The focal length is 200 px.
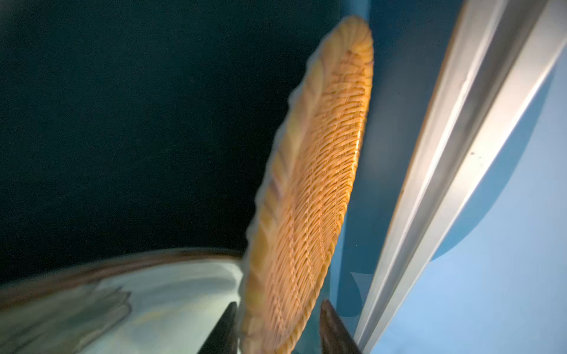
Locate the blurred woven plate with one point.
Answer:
(306,199)

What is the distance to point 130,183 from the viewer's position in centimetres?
6.4

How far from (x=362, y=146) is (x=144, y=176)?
148 mm

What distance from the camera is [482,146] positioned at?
0.08 m

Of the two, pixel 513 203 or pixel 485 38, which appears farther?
pixel 513 203

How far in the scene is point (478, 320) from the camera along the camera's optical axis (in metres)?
0.20

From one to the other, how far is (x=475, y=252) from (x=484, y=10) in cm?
16.8

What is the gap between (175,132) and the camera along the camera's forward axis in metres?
0.07

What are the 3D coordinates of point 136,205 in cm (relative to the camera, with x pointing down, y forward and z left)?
(0.3, 6.8, 4.9)

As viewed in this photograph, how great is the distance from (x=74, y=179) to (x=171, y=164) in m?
0.03

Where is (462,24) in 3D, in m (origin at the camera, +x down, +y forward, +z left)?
(-0.053, 0.064, -0.059)

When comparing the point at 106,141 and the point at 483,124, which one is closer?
the point at 106,141

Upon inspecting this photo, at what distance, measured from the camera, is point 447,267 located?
0.18m

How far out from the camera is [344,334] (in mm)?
68

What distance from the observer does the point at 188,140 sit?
75mm

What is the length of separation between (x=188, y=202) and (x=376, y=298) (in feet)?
0.64

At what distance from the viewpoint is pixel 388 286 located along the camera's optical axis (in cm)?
17.7

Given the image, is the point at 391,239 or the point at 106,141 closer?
the point at 106,141
